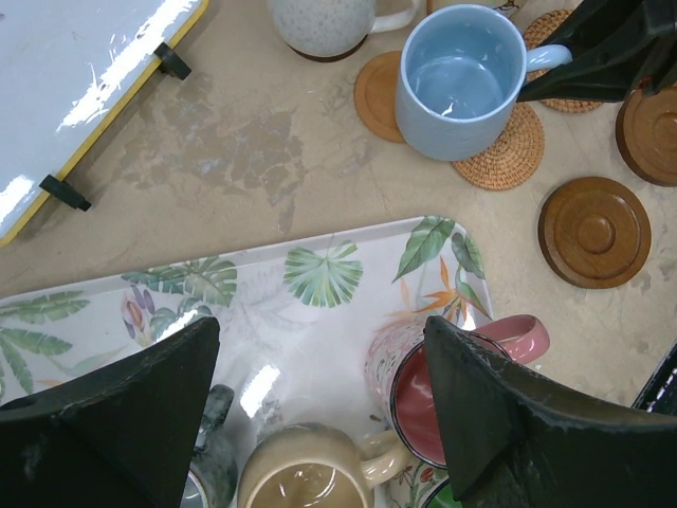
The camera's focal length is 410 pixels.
Find the real distance, not the image one, between point (158, 346) and point (345, 296). Roughly is fine. Don't use digits.
Twenty-seven centimetres.
Quick one: depth of the leaf-patterned tray seen at (266, 274)? Roughly is fine. Don't use digits.
Thirty-seven centimetres.
So how far away from us is point (543, 252) in this picture? Roughly is fine. Don't use digits.
Forty centimetres.
distance the leaf-patterned tray seen at (266, 274) and point (543, 252)
Roughly is fine. Don't use digits.
Twenty-six centimetres.
I need to know: is point (184, 463) over 23 centimetres from the camera? True or false?
False.
depth from camera for point (477, 280)
Roughly is fine. Don't use digits.
Thirty-eight centimetres.
Compute the depth of point (345, 296) in camera coordinates. Roughly is fine. Don't use digits.
Thirty-eight centimetres.
Taking 17 centimetres as the threshold, is point (418, 316) beyond it from the camera? True or false?
True.
